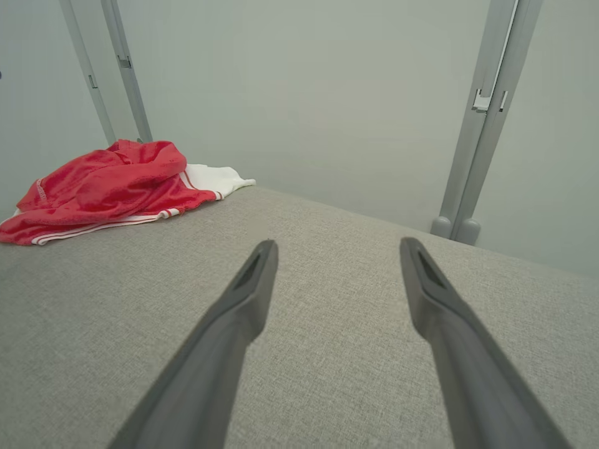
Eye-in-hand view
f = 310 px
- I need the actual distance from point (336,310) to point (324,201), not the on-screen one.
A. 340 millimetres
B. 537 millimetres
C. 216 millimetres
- B
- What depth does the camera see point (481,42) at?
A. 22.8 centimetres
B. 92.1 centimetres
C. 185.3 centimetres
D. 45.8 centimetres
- D
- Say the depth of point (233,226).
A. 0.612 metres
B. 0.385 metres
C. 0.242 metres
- B
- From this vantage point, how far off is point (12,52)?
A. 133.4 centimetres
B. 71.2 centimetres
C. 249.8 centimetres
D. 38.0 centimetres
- B
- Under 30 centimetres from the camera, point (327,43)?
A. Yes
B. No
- B
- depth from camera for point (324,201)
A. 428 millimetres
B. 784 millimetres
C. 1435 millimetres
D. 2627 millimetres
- B
